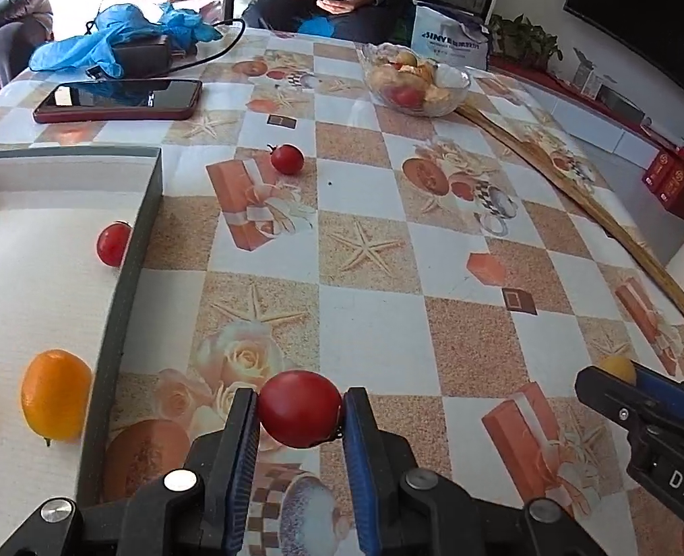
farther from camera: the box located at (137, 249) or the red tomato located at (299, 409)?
The box

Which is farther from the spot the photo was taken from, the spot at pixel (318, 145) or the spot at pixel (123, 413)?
The spot at pixel (318, 145)

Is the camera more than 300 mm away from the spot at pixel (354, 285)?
No

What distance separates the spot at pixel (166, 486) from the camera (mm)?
Approx. 67 mm

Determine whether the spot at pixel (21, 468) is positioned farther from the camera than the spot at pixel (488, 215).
No

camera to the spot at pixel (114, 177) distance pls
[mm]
Approx. 239 mm

